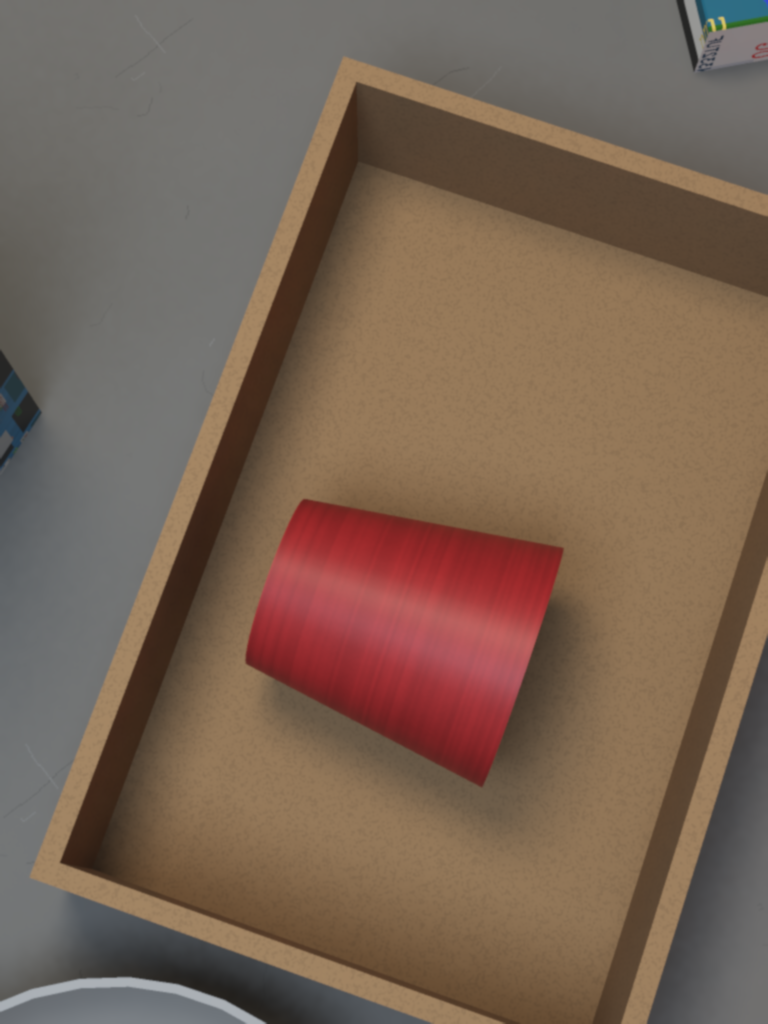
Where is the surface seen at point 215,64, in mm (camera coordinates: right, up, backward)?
(-66, 176, -751)

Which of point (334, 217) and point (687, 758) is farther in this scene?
point (334, 217)

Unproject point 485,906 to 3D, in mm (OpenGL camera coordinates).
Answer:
(36, -140, -681)

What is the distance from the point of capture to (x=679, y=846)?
0.614 meters

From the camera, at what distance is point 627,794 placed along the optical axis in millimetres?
689

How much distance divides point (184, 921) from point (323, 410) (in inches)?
8.08

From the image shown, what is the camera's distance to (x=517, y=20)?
0.756 meters

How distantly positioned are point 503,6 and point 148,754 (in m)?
0.323

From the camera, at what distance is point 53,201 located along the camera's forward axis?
0.739 meters

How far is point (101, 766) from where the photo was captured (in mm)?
629

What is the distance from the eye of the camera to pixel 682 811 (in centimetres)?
62.9

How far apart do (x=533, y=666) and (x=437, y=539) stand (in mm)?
85

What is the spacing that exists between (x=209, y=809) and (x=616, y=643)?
6.29 inches

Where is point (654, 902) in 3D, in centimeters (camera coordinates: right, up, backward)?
(8.8, -12.7, -62.1)

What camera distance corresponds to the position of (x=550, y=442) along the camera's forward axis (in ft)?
2.351

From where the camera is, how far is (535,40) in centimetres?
75.4

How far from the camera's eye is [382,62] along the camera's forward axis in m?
0.752

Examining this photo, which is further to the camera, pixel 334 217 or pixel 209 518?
pixel 334 217

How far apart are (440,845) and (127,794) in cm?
11.4

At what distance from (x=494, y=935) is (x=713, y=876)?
0.082m
